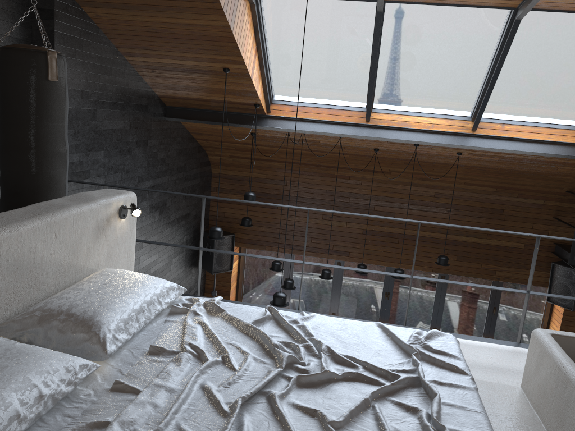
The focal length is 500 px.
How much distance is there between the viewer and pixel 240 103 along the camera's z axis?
247 inches

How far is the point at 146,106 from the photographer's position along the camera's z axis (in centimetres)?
614

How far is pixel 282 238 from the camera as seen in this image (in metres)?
9.07

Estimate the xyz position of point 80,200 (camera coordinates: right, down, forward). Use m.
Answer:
(-1.12, -0.08, 2.70)

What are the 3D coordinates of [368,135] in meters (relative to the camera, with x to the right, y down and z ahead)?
(1.03, -1.01, 6.35)

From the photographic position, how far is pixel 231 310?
2.61 m

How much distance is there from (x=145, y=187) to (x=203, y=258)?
2749 mm

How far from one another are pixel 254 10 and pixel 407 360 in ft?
13.6

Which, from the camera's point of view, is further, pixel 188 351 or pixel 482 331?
pixel 482 331

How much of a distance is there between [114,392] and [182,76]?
4.56 m

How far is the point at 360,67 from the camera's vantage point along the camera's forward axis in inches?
231

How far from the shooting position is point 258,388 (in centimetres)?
184

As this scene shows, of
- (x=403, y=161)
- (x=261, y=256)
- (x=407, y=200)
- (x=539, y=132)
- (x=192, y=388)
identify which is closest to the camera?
(x=192, y=388)

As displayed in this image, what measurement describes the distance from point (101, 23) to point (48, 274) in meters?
3.33

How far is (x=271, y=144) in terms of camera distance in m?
7.70

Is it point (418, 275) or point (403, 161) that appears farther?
point (418, 275)

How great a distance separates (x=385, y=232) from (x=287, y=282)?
256 cm

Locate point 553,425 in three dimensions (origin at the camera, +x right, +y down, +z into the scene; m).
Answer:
(1.32, 1.04, 2.46)

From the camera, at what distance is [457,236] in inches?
337

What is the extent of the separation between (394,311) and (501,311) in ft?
6.31

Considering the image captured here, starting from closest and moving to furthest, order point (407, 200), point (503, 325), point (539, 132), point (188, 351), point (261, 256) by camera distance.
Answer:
point (188, 351), point (261, 256), point (539, 132), point (407, 200), point (503, 325)

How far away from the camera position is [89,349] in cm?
196

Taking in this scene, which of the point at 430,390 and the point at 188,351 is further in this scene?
the point at 188,351
